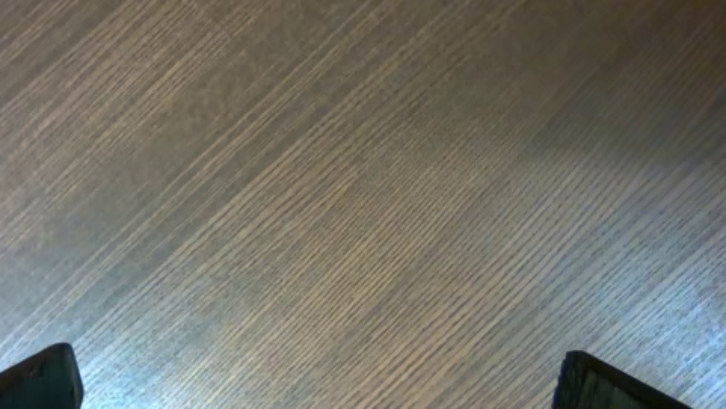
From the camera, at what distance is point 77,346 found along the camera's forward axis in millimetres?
244

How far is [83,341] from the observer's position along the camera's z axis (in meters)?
0.24

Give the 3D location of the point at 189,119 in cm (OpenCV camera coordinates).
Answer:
(-9.1, -4.4, 24.9)

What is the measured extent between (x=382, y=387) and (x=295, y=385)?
4.4 cm

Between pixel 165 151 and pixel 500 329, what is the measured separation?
0.19 m

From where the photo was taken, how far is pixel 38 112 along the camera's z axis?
0.811 ft

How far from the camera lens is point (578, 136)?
25.3 centimetres

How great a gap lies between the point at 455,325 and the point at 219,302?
0.389 feet

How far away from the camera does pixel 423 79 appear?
9.93 inches

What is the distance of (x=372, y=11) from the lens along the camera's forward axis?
9.97 inches

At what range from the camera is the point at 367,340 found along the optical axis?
0.810 feet

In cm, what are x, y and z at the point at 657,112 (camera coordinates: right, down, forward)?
(14.7, -4.6, 25.4)

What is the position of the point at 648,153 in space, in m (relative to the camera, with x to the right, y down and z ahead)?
(0.142, -0.026, 0.253)

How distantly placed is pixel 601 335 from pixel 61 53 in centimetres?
31.4

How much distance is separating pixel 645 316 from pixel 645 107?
4.06 inches

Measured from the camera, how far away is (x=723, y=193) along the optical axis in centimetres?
25.3

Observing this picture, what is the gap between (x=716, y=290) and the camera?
0.25 metres

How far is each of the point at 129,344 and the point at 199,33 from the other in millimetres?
166
